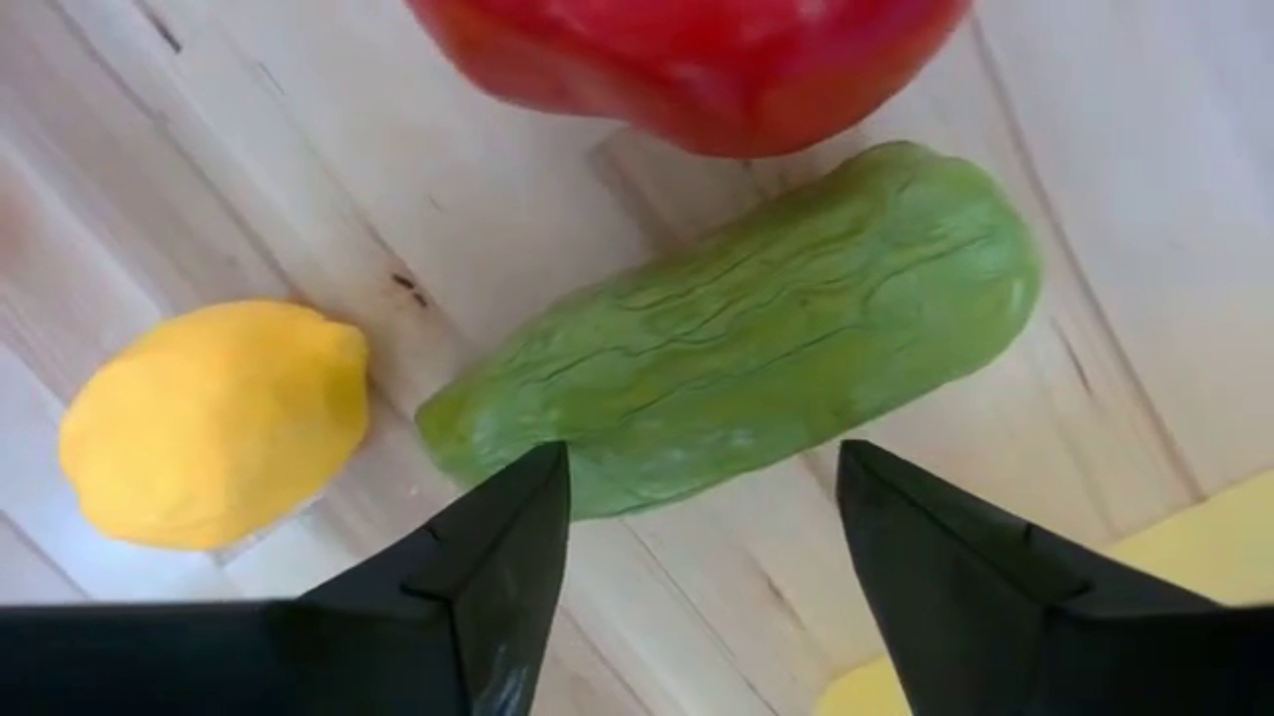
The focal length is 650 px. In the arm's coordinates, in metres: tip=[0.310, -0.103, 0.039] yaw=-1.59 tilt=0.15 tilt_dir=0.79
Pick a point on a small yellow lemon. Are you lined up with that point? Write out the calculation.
Small yellow lemon: at (210, 416)
Where the gripper would land: (709, 447)
Gap right in the image: about -0.095 m
Gap up in the image: about 0.004 m
Image right, in the arm's axes = (cos(yaw), sin(yaw)) = (cos(-1.59), sin(-1.59)) = (-0.019, -1.000)
Image up, in the arm's axes = (-sin(yaw), cos(yaw)) = (1.000, -0.019)
Move = gap right * image right + gap up * image up = -0.095 * (-0.019, -1.000) + 0.004 * (1.000, -0.019) = (0.006, 0.095) m
Target = tip + move = (0.310, -0.103) + (0.006, 0.095) = (0.316, -0.008) m
Distance to move = sqrt(0.006^2 + 0.095^2) = 0.095 m
Lined up (within 0.02 m)? 0.095 >= 0.02, so no
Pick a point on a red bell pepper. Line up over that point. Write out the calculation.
Red bell pepper: at (695, 48)
Where the gripper would land: (709, 447)
Gap right in the image: about -0.002 m
Gap up in the image: about 0.060 m
Image right, in the arm's axes = (cos(yaw), sin(yaw)) = (cos(-1.59), sin(-1.59)) = (-0.019, -1.000)
Image up, in the arm's axes = (-sin(yaw), cos(yaw)) = (1.000, -0.019)
Move = gap right * image right + gap up * image up = -0.002 * (-0.019, -1.000) + 0.060 * (1.000, -0.019) = (0.060, 0.001) m
Target = tip + move = (0.310, -0.103) + (0.060, 0.001) = (0.370, -0.102) m
Distance to move = sqrt(0.060^2 + 0.001^2) = 0.060 m
Lined up before moving (within 0.02 m)? 0.060 >= 0.02, so no
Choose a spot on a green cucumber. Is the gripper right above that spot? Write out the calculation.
Green cucumber: at (737, 341)
Where the gripper would land: (709, 447)
Gap right in the image: about 0.005 m
Gap up in the image: about 0.020 m
Image right, in the arm's axes = (cos(yaw), sin(yaw)) = (cos(-1.59), sin(-1.59)) = (-0.019, -1.000)
Image up, in the arm's axes = (-sin(yaw), cos(yaw)) = (1.000, -0.019)
Move = gap right * image right + gap up * image up = 0.005 * (-0.019, -1.000) + 0.020 * (1.000, -0.019) = (0.020, -0.005) m
Target = tip + move = (0.310, -0.103) + (0.020, -0.005) = (0.330, -0.108) m
Distance to move = sqrt(0.020^2 + (-0.005)^2) = 0.021 m
Lined up (within 0.02 m)? 0.021 >= 0.02, so no
